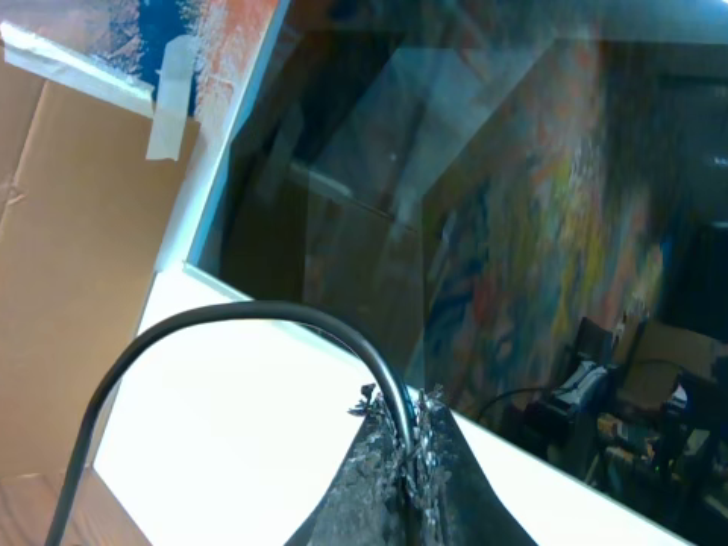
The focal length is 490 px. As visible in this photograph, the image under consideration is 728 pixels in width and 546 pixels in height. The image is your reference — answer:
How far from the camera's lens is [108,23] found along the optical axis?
74.0 centimetres

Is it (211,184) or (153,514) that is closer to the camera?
(153,514)

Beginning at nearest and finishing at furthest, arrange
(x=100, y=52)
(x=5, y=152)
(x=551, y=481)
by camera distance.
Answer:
(x=551, y=481), (x=5, y=152), (x=100, y=52)

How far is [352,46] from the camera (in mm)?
971

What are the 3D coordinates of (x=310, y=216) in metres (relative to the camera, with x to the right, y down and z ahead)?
(-0.092, -0.100, 0.880)

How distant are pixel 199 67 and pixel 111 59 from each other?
13.9cm

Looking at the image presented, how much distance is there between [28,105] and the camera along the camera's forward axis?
0.70m

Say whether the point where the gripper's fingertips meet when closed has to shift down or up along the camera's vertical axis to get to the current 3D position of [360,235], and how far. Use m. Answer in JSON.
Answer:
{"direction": "up", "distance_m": 0.098}

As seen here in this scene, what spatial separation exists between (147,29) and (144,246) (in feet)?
1.12

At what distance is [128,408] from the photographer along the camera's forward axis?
0.86 m

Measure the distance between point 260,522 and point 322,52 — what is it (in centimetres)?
79.9

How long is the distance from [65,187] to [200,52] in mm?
308

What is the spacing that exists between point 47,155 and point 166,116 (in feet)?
0.61

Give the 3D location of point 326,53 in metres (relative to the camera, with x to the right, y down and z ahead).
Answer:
(-0.069, -0.420, 0.946)

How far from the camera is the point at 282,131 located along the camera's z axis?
921 millimetres

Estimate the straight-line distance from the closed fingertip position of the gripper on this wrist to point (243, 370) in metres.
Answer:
0.66

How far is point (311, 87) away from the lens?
935 mm

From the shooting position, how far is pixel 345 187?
3.017 ft

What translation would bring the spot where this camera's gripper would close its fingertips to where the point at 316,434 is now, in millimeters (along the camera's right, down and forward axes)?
(-64, 163, 513)

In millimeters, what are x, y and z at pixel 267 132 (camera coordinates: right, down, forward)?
(-178, -263, 936)

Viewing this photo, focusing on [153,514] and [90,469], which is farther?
[90,469]

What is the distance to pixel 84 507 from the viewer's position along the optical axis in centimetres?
78.5

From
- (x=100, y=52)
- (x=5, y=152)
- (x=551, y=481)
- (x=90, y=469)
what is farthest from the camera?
(x=90, y=469)

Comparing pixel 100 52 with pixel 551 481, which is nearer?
pixel 551 481

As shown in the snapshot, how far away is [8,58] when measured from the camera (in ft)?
2.19

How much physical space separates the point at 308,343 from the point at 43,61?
1.727ft

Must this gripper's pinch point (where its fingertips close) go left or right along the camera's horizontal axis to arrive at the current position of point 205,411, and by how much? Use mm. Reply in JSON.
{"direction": "left", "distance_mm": 238}
